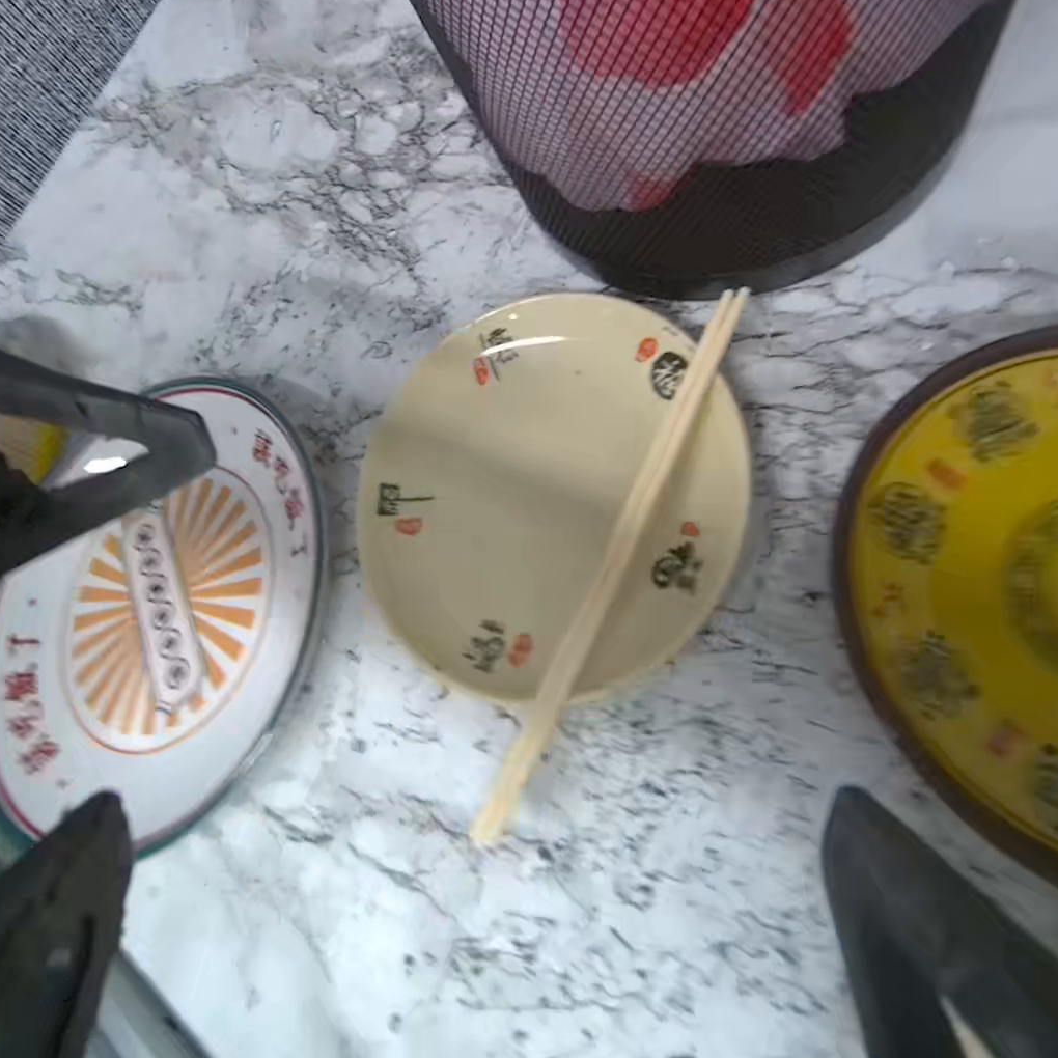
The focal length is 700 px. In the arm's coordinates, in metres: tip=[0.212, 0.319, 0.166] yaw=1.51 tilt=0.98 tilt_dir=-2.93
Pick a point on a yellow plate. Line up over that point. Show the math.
Yellow plate: at (513, 437)
Going straight down, the gripper lands at: (665, 829)
Error right in the image ≈ -0.047 m
Error up in the image ≈ 0.137 m
Image right, in the arm's axes = (cos(yaw), sin(yaw)) = (cos(1.51), sin(1.51)) = (0.061, 0.998)
Image up, in the arm's axes = (-sin(yaw), cos(yaw)) = (-0.998, 0.061)
Move = error right * image right + error up * image up = -0.047 * (0.061, 0.998) + 0.137 * (-0.998, 0.061) = (-0.140, -0.039) m
Target = tip + move = (0.212, 0.319) + (-0.140, -0.039) = (0.072, 0.280) m
Distance to move = sqrt((-0.140)^2 + (-0.039)^2) = 0.145 m
Lined up to begin with (within 0.02 m)? 0.145 >= 0.02, so no
